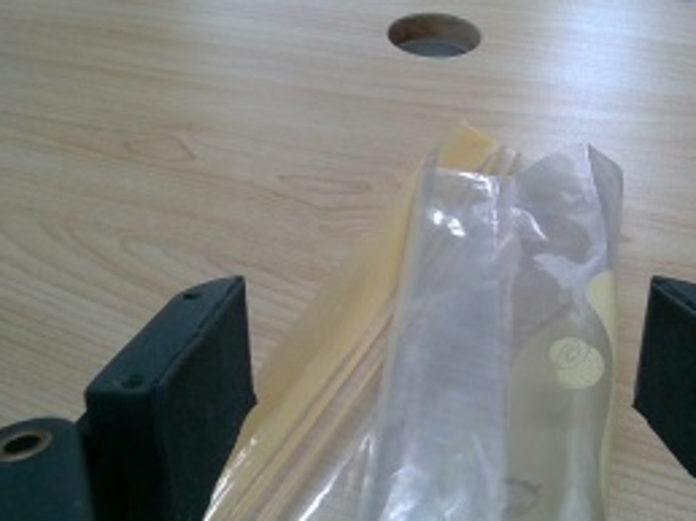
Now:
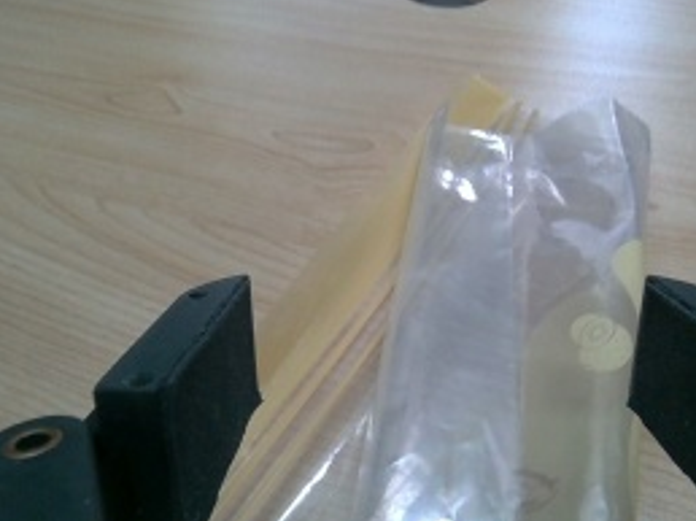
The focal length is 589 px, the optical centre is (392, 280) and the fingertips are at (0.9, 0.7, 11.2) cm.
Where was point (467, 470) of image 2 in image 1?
[460, 479]
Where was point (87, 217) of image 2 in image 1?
[112, 256]
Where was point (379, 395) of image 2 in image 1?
[380, 414]
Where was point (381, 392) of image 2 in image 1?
[382, 411]
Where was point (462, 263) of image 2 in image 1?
[453, 293]
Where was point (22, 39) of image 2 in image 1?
[46, 92]
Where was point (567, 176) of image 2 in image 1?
[547, 213]
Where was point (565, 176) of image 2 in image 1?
[545, 213]
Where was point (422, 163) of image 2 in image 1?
[416, 202]
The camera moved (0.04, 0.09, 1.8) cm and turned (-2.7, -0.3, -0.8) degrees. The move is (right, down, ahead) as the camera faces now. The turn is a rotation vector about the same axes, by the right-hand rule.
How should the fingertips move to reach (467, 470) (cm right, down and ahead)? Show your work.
Same point in image 1: (460, 479)
Lens distortion: small
With the camera's turn undone = (460, 479) rotated by (2.7, 0.3, 0.8) degrees = (460, 450)
Disparity in y = 450 - 470 = -20 px
Pixels from centre = 450 - 280 = 170 px
Depth = (focal length · move down - pixels from centre · move ahead) / disparity = (589 · 0.09 - 170 · 1.8) / (-20) = (53.01 - 306) / (-20) = -252.99 / (-20) = 12.6 cm
Right of the camera = (x - centre x) · depth / focal length = (467 - 392) · 12.6 / 589 = 1.6 cm
Down from the camera = (y - centre y) · depth / focal length = (470 - 280) · 12.6 / 589 = 4.1 cm
From the fingertips = (right, down, depth) - fingertips = (1.6, 4.1, 12.6) - (0.9, 0.7, 11.2) = (0.7, 3.4, 1.4) cm
Between the fingers? no
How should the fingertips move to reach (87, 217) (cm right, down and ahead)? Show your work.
Same point in image 1: (112, 256)
Lens distortion: small
With the camera's turn undone = (112, 256) rotated by (2.7, 0.3, 0.8) degrees = (115, 224)
Disparity in x = 115 - 87 = 28 px
Pixels from centre = 115 - 392 = -277 px
Depth = (focal length · move right - pixels from centre · move ahead) / disparity = (589 · 0.04 - (-277) · 1.8) / 28 = (23.56 - (-498.6)) / 28 = 522.16 / 28 = 18.6 cm
Right of the camera = (x - centre x) · depth / focal length = (87 - 392) · 18.6 / 589 = -9.6 cm
Down from the camera = (y - centre y) · depth / focal length = (217 - 280) · 18.6 / 589 = -2.0 cm
From the fingertips = (right, down, depth) - fingertips = (-9.6, -2.0, 18.6) - (0.9, 0.7, 11.2) = (-10.5, -2.7, 7.4) cm
Between the fingers? no
